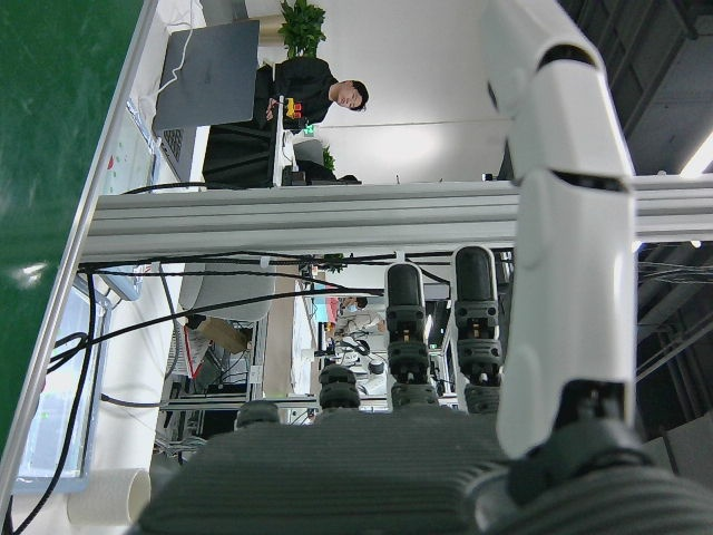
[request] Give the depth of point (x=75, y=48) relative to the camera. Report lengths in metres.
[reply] Depth: 0.316 metres.
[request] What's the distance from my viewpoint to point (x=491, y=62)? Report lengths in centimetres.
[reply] Roughly 10.6 centimetres.
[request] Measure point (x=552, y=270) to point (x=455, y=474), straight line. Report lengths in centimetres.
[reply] They're about 3.9 centimetres apart.
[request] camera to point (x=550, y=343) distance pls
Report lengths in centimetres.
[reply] 8.2 centimetres or so.
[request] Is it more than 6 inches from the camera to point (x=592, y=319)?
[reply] No
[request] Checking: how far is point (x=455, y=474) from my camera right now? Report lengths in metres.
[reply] I'd estimate 0.090 metres.
